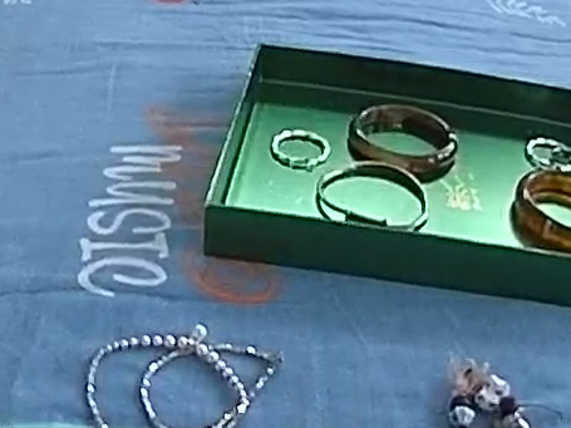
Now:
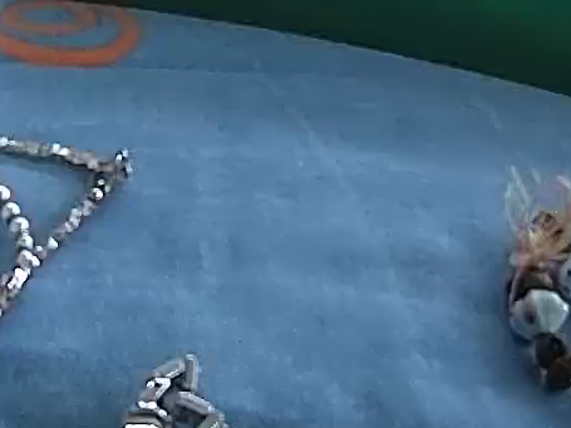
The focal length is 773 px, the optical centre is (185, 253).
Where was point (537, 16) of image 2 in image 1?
[482, 263]
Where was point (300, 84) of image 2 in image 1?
[358, 308]
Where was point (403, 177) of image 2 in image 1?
[404, 355]
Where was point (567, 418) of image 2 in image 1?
out of view
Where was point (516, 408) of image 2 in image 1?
out of view
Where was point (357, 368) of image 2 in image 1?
out of view
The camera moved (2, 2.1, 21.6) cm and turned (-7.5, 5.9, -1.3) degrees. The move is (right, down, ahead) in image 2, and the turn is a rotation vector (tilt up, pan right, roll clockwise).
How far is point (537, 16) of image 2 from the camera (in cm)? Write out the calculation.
In image 1: (482, 263)
Lens distortion: too large to triangulate
Depth ≈ 19.1 cm
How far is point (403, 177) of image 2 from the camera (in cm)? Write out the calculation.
In image 1: (404, 355)
Lens distortion: too large to triangulate
Depth ≈ 17.3 cm
